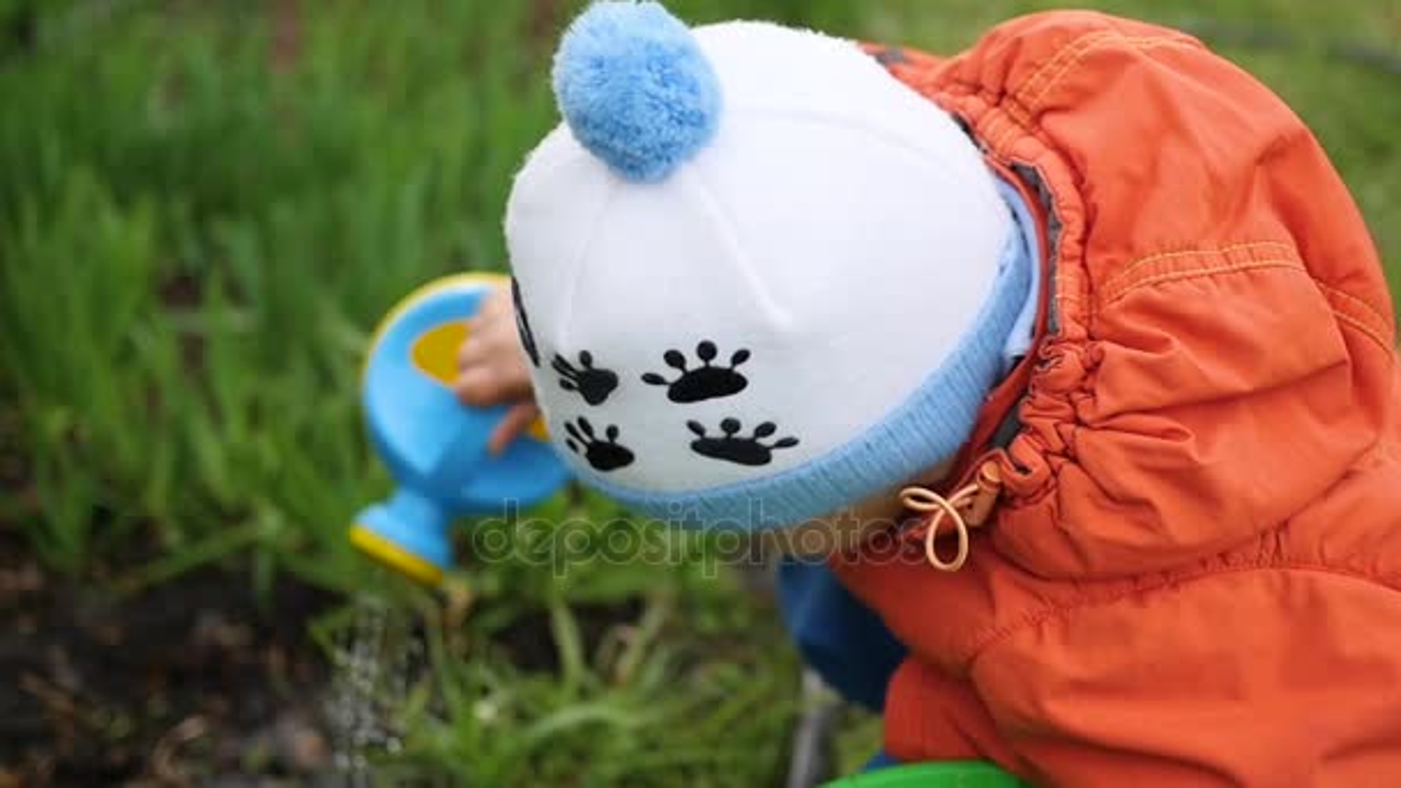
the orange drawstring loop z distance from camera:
0.842 m
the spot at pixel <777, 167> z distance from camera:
0.801 m
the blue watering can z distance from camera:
1.036 m
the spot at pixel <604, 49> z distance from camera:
0.782 m
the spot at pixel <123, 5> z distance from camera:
1.529 m
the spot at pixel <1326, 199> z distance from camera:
0.848 m
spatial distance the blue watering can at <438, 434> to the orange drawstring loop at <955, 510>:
0.292 m
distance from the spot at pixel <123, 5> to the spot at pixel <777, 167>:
0.862 m
